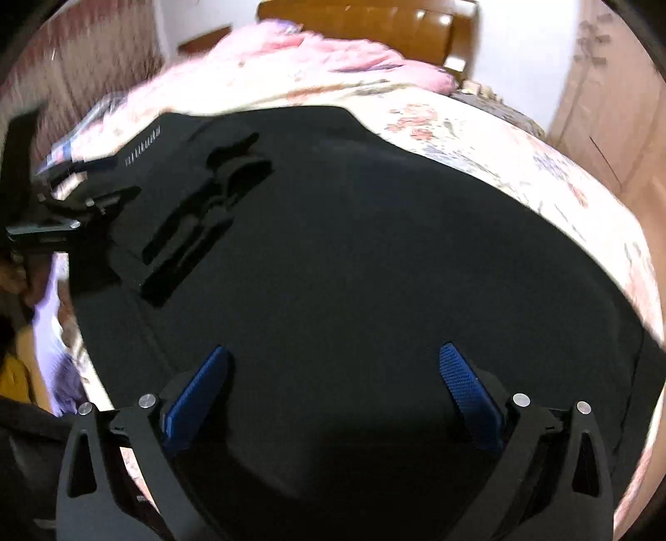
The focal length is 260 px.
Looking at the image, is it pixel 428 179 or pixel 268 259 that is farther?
pixel 428 179

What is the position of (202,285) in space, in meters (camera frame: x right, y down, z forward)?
(-0.073, 0.005, 0.130)

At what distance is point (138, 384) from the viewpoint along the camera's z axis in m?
0.102

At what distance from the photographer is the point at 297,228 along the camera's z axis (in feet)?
0.471

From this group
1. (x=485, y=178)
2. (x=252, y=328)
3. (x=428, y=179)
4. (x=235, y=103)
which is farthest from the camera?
(x=235, y=103)

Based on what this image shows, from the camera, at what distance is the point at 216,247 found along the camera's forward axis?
14.1cm

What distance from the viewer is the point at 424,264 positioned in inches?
5.04

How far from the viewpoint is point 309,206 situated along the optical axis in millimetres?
152

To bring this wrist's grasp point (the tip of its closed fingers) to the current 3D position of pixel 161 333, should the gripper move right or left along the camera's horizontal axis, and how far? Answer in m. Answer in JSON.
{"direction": "left", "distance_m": 0.097}

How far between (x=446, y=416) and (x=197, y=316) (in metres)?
0.130

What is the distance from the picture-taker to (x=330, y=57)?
80.7 centimetres

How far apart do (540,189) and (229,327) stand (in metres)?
0.292

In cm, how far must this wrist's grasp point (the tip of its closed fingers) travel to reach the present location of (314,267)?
4.3

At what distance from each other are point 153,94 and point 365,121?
106.8 centimetres

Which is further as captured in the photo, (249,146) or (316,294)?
(249,146)

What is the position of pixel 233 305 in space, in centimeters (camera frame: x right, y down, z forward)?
(-5.2, 1.5, 12.3)

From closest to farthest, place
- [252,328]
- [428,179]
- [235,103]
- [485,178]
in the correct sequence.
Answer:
[252,328], [428,179], [485,178], [235,103]

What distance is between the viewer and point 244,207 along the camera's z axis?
15.5 centimetres

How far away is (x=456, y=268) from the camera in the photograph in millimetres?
126

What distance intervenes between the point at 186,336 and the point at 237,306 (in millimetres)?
34

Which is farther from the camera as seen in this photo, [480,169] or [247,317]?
[480,169]

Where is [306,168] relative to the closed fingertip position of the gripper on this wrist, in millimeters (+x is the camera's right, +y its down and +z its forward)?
(-21, -112, 40)

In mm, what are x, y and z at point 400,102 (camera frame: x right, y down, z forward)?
(89, -235, 283)

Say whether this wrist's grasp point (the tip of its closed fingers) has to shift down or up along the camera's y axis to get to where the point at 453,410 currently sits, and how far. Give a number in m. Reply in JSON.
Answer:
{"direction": "down", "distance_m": 0.022}

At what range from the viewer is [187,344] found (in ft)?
0.375

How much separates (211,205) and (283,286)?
0.083 meters

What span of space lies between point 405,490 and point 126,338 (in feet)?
0.549
